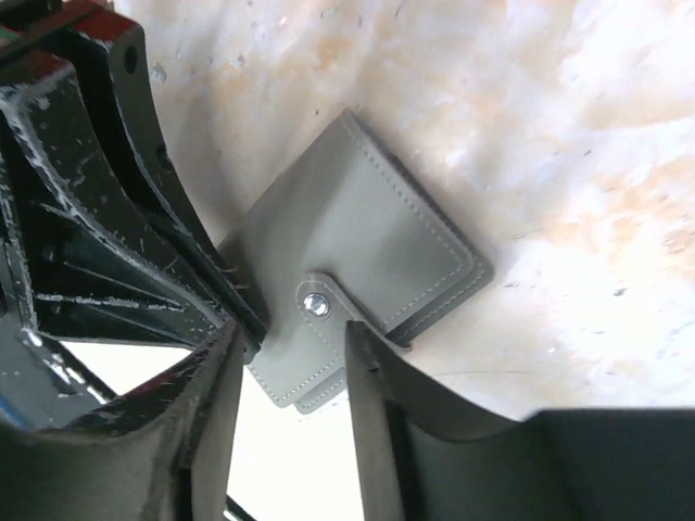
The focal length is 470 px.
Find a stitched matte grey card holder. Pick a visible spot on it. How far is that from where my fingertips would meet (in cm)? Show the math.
Where the fingertips would meet: pixel (296, 328), depth ≈ 14.9 cm
Stitched matte grey card holder: pixel (344, 246), depth ≈ 17.1 cm
Ahead = object depth - fingertip depth = 17.1 - 14.9 = 2.2 cm
Right of the fingertips ≈ 1.7 cm
Down from the fingertips ≈ -2.7 cm
Straight-line distance = √(ahead² + right² + down²) = √(2.2² + 1.7² + (-2.7)²) = 3.9 cm
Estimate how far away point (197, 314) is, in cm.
16.7
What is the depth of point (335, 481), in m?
0.213
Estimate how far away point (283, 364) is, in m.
0.195
